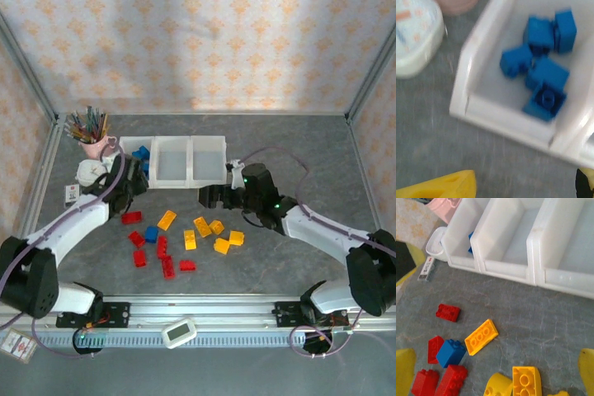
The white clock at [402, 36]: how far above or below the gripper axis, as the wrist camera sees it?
5.5cm up
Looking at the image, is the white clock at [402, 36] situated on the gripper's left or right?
left
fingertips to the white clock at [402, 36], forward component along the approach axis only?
about 13.0cm
